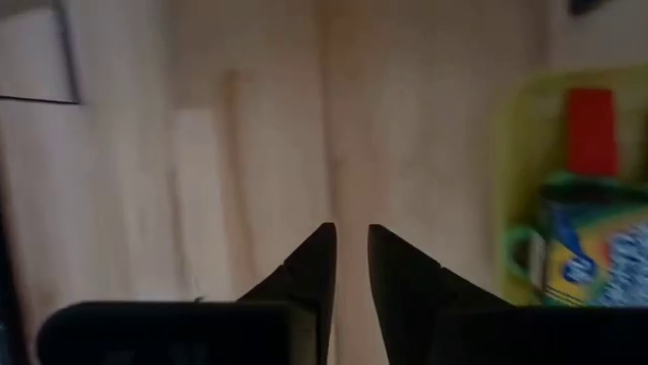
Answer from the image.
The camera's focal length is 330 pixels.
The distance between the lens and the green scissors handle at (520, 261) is 19.3 cm.
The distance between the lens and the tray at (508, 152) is 19.7 cm.
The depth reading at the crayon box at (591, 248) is 15.4 cm.
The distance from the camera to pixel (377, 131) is 22.1 cm.
